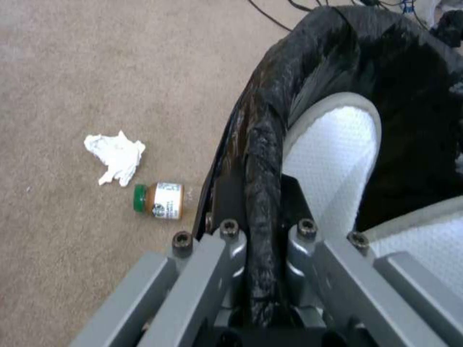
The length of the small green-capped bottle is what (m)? 0.091 meters
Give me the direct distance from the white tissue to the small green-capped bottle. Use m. 0.131 meters
